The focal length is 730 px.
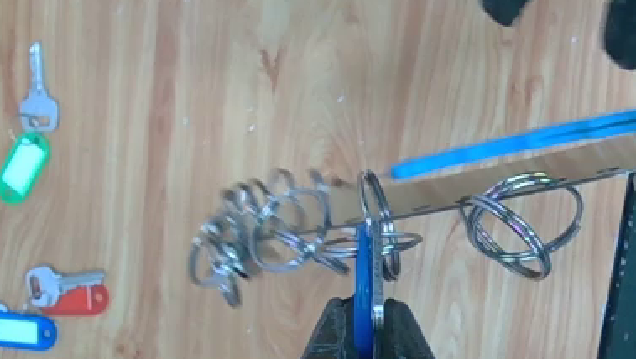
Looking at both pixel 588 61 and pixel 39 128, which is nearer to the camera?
pixel 588 61

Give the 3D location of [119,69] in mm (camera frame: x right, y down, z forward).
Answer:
(-115, -63, 439)

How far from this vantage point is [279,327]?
0.42 m

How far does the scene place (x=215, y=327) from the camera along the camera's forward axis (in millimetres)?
434

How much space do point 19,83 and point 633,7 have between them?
1.314ft

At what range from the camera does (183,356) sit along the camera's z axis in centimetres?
44.0

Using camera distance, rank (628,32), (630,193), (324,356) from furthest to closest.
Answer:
(630,193)
(628,32)
(324,356)

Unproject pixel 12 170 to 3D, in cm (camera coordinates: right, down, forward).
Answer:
(-18.4, -0.5, 45.5)

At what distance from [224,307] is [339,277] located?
73mm

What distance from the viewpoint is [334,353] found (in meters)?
0.11

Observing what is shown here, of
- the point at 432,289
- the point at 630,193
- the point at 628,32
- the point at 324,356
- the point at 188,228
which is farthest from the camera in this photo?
the point at 188,228

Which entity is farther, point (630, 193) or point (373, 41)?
point (373, 41)

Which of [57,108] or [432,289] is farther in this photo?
[57,108]

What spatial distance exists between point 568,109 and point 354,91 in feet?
0.38

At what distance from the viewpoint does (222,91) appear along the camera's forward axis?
0.43m

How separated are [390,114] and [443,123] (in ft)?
0.10

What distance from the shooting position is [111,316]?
0.45 m

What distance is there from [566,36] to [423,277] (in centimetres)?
15.2

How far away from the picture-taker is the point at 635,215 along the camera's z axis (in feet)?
1.23

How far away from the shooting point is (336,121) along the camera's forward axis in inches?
16.19

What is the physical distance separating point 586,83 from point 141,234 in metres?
0.27

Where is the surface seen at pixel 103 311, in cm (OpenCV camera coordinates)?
(-13.1, 8.1, 45.0)

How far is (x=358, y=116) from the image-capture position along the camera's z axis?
1.339 ft
